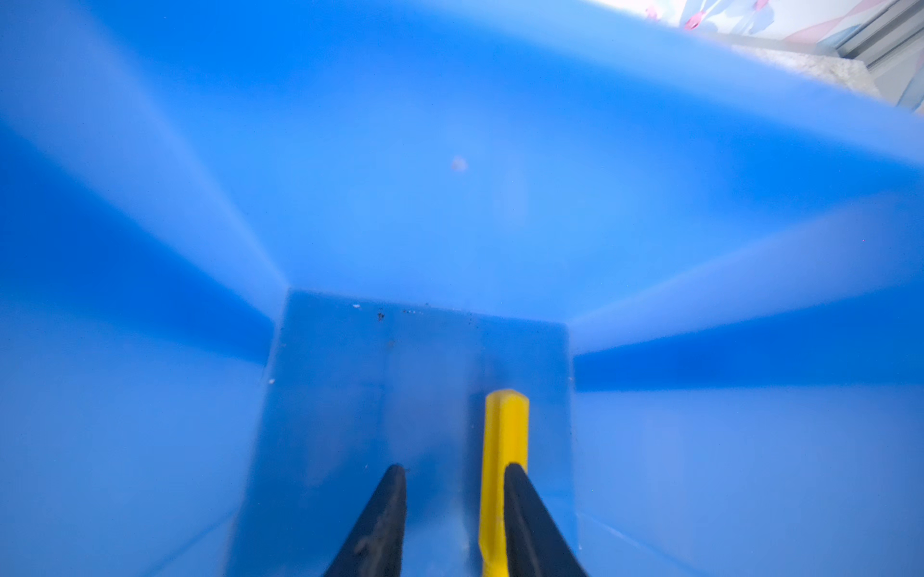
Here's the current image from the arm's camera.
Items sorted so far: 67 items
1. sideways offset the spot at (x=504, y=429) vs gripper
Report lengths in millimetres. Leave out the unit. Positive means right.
19
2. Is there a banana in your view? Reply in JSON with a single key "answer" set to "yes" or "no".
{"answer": "no"}
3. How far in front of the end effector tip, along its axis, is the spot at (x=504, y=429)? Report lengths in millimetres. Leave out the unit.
23
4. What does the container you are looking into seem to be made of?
Smooth plastic
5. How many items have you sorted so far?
I have sorted 67 items so far.
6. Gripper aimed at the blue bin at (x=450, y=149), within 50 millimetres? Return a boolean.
False
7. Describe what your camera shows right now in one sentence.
I am looking down into a blue container with a long yellow object lying on its bottom, and the dark tips of my gripper are visible at the lower edge.
